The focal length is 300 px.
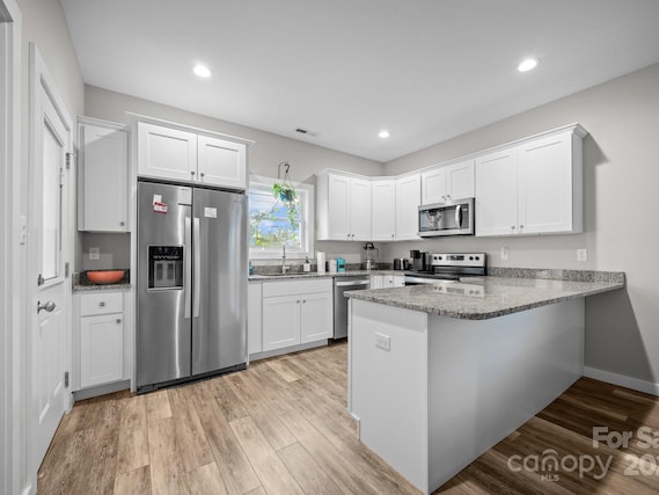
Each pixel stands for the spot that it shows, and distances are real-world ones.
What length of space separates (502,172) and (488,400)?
2.44 meters

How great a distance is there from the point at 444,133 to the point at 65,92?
3863mm

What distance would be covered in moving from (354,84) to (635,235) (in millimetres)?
2829

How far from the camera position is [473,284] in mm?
2474

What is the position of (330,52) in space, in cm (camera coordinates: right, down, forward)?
(2, -157, 238)

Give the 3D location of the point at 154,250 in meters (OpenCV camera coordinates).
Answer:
(-1.51, 0.03, 2.64)

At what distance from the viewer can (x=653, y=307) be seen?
2.36 metres

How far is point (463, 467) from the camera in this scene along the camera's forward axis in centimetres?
155

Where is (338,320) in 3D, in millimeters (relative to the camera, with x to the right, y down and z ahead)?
(130, 939, 3813)

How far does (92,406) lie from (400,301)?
2.51 m

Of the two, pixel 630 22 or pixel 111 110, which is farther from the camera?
pixel 111 110

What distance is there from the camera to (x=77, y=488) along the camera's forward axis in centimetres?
151

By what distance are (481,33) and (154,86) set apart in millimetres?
2908

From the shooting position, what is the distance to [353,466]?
160cm

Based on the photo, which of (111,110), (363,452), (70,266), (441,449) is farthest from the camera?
(111,110)

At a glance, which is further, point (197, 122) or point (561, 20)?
point (197, 122)

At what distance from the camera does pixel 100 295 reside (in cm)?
247

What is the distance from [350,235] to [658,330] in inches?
128

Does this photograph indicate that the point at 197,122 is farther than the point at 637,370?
Yes

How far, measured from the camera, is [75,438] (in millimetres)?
1913

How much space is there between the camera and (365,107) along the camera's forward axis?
3260 mm

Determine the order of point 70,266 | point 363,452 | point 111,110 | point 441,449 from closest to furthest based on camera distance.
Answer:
point 441,449 < point 363,452 < point 70,266 < point 111,110

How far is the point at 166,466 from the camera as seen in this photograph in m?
1.65
